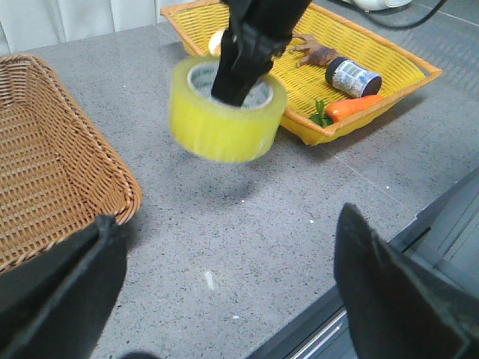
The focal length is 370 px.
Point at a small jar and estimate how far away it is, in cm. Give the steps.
Pixel: (346, 76)
Edges: (327, 66), (378, 91)
Apparent span = √((378 - 327)² + (91 - 66)²) = 57 px
Actual span ≈ 8.9 cm
Depth = focal length · actual span / apparent span = 370 · 8.9 / 57 = 57.8 cm
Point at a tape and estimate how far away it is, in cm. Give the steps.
Pixel: (218, 131)
Edges: (171, 94), (276, 129)
Apparent span = √((276 - 171)² + (129 - 94)²) = 111 px
Actual span ≈ 10.0 cm
Depth = focal length · actual span / apparent span = 370 · 10.0 / 111 = 33.3 cm
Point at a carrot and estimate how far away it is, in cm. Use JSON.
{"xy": [338, 110], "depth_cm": 49.6}
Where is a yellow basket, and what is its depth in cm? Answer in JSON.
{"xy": [197, 20], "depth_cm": 66.1}
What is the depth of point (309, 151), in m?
0.50
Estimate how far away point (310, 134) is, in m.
0.45
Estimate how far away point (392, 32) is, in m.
0.83
